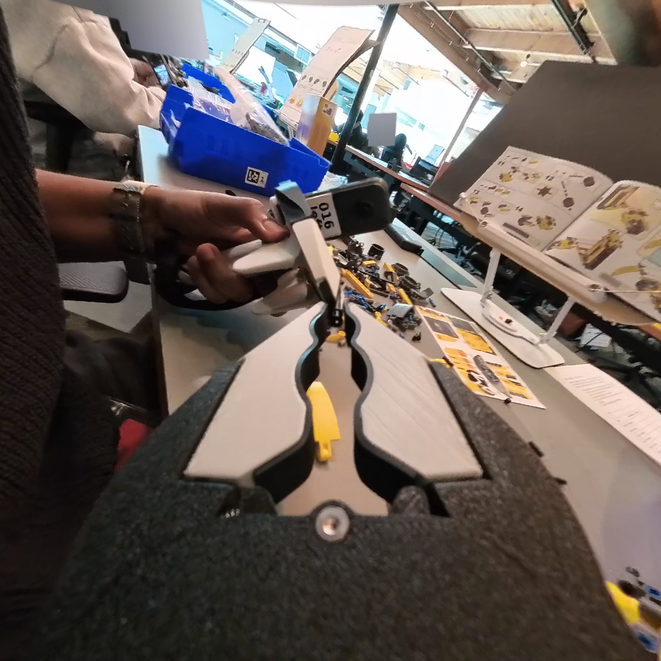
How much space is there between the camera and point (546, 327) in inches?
136.94

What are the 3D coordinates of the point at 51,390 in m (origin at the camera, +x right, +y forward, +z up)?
(-0.157, 0.173, -0.034)

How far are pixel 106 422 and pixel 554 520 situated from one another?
0.882 feet

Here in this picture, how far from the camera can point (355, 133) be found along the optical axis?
3.75m

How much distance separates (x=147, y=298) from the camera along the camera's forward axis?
1.12 metres

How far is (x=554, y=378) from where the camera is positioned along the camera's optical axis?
0.47m

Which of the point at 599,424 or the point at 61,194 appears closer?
the point at 61,194

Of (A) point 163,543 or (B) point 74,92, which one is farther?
(B) point 74,92

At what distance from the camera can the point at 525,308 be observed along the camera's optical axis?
1.99m

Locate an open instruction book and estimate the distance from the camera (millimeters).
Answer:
(585, 218), 410 millimeters

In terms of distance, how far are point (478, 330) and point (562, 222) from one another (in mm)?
194

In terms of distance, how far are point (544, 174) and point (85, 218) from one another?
1.965 feet

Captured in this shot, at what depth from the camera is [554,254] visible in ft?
1.38

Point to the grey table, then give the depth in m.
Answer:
[585,457], 0.319 m

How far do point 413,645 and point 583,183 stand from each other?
582 mm

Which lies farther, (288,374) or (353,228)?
(353,228)

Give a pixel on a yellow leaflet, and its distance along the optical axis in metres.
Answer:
(477, 361), 0.405 metres

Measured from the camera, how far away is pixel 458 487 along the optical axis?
61 millimetres

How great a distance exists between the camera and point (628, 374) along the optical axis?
9.782 feet

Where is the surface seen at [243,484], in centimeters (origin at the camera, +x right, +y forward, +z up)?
(-1.8, 6.3, -3.2)

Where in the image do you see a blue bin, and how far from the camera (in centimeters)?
[230,152], 54.8 centimeters

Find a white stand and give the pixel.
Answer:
[500, 322]
